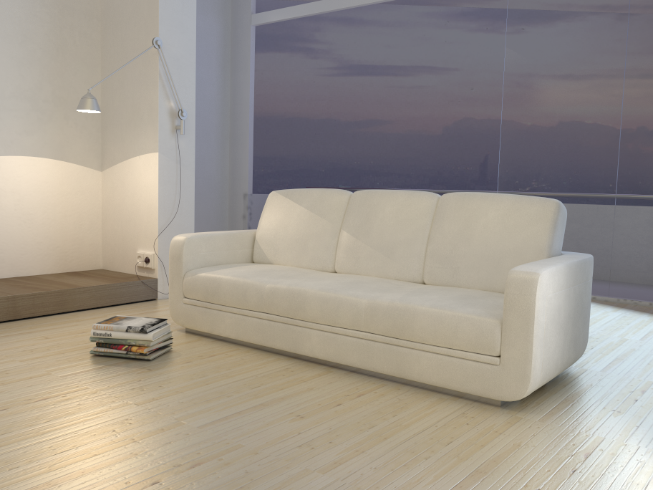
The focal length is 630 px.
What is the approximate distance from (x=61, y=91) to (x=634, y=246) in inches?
181

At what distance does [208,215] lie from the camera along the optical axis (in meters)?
7.56

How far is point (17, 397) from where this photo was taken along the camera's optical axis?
2.48 m

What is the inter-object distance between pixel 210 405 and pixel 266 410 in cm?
23

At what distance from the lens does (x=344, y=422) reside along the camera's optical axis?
2336 millimetres

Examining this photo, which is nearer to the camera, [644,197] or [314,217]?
[314,217]

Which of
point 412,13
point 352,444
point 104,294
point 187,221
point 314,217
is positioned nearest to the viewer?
point 352,444

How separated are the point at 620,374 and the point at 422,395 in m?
1.10

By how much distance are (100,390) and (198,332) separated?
1048mm

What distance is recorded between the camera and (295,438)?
2170 millimetres

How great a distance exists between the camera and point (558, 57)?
5.41 m

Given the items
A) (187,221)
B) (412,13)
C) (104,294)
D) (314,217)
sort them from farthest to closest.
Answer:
1. (412,13)
2. (187,221)
3. (104,294)
4. (314,217)

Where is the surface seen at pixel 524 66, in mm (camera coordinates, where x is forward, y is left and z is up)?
(5585, -1724, 1551)

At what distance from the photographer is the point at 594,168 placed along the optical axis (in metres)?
5.28

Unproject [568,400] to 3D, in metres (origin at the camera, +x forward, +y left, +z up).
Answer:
(2.68, -1.02, -0.65)

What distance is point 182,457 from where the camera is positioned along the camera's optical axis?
1.98 metres

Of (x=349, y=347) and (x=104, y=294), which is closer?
(x=349, y=347)

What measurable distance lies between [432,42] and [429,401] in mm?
9375

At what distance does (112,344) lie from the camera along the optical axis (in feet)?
10.1

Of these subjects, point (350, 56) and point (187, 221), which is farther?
point (350, 56)

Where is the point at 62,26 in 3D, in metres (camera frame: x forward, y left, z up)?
(4.68, 1.96, 1.62)

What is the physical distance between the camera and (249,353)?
3.26 metres

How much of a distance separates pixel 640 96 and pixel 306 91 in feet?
21.7
